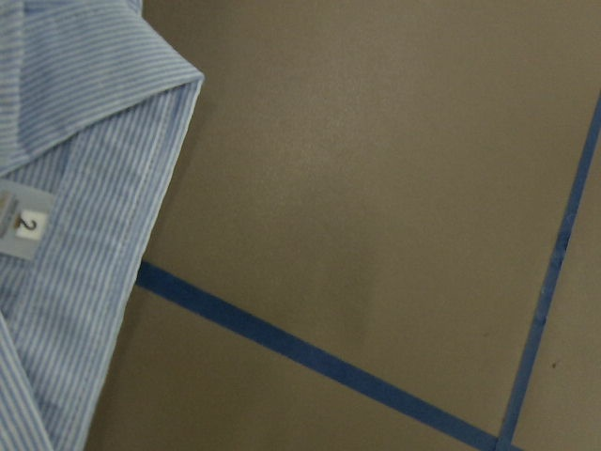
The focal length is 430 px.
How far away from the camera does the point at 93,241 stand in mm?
162

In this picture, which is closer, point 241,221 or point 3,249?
point 3,249

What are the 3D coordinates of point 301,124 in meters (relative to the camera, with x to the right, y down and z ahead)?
(0.000, -0.048, 0.209)

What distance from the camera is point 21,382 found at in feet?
0.482

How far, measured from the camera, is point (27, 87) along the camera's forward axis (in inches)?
6.24

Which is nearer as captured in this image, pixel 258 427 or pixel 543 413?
pixel 258 427

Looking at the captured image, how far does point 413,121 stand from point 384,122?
0.019m

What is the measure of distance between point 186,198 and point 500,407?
202 mm

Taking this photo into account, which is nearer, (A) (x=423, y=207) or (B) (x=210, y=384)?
(B) (x=210, y=384)

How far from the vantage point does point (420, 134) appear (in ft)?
0.779

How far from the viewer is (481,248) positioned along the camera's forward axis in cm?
24.7

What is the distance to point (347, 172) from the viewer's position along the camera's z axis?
0.710 ft

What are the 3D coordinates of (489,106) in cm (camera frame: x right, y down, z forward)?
(11.3, -7.1, 26.1)

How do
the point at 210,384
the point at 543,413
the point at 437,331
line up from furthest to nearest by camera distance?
the point at 543,413 → the point at 437,331 → the point at 210,384

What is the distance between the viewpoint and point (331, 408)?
0.658ft

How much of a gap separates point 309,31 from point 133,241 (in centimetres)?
13.3

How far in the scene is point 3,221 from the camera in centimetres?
15.1

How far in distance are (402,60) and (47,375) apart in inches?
8.69

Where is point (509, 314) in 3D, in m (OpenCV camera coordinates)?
(0.119, 0.052, 0.249)

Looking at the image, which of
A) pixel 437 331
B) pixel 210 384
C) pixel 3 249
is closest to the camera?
pixel 3 249

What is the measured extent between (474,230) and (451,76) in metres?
0.090

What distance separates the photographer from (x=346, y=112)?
220 millimetres

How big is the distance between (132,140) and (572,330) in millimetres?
272
